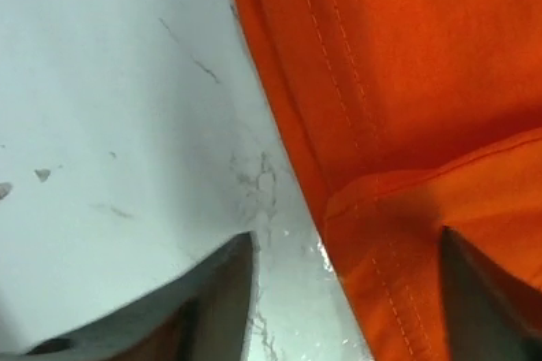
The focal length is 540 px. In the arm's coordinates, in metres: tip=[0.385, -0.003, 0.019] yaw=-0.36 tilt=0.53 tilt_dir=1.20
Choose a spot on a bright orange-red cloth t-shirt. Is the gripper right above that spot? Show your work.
Bright orange-red cloth t-shirt: at (515, 47)
Where the gripper would land: (345, 241)
Error right in the image ≈ 0.043 m
Error up in the image ≈ 0.054 m
Image right, in the arm's axes = (cos(yaw), sin(yaw)) = (cos(-0.36), sin(-0.36)) = (0.936, -0.352)
Image up, in the arm's axes = (-sin(yaw), cos(yaw)) = (0.352, 0.936)
Move = error right × image right + error up × image up = 0.043 × (0.936, -0.352) + 0.054 × (0.352, 0.936) = (0.059, 0.035) m
Target = tip + move = (0.385, -0.003) + (0.059, 0.035) = (0.444, 0.032) m
Length of the move = √(0.059² + 0.035²) = 0.069 m
Lined up (within 0.02 m)? 0.069 ≥ 0.02, so no
